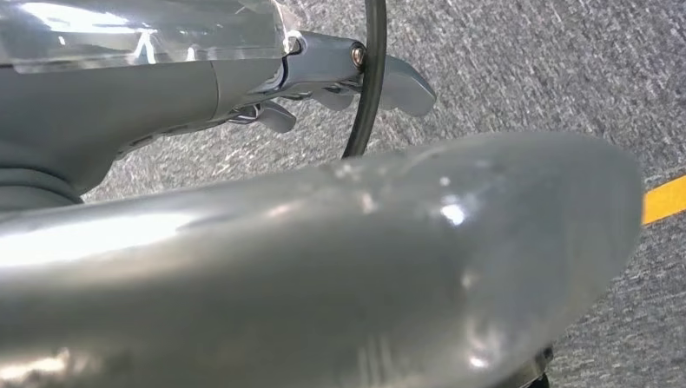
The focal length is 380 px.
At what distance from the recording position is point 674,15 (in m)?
0.513

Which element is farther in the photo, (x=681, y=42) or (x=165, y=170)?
(x=165, y=170)

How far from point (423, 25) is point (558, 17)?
0.197 metres

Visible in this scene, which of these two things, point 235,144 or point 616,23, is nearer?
point 616,23

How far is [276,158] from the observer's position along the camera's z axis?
749mm

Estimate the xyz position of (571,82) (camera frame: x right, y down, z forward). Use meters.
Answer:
(0.339, -0.166, 0.562)

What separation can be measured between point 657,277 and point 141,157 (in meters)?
0.990

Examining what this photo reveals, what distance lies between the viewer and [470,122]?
618mm

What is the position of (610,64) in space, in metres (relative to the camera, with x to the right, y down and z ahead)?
(0.383, -0.186, 0.544)

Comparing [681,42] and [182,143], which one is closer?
[681,42]

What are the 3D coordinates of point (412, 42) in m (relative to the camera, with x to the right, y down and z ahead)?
(0.115, -0.251, 0.629)

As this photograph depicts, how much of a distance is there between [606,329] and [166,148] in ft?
2.935

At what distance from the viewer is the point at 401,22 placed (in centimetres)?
62.9

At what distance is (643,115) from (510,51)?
0.206 metres

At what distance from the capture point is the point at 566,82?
1.852 feet

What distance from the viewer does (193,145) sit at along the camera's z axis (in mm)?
798

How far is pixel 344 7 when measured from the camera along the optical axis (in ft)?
2.146

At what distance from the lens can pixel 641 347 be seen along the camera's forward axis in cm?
58.4

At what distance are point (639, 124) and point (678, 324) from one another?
0.995ft

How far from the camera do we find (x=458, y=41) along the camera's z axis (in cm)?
60.5

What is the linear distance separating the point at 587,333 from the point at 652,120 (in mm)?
340
